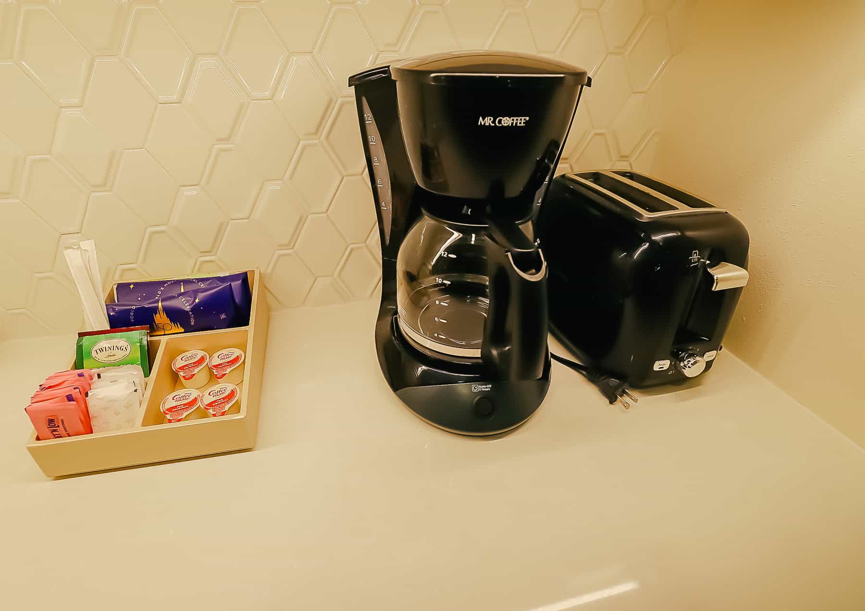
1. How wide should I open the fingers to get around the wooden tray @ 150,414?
Approximately 0.220 m
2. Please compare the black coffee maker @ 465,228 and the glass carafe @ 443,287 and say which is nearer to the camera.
The black coffee maker
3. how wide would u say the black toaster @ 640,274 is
Approximately 0.201 m
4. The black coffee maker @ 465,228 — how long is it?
Approximately 0.312 m
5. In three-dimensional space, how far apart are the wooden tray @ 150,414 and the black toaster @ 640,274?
Approximately 0.459 m
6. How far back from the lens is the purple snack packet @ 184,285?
Approximately 0.619 m
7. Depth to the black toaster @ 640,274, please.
Approximately 0.527 m
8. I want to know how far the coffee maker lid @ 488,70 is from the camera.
Approximately 0.418 m
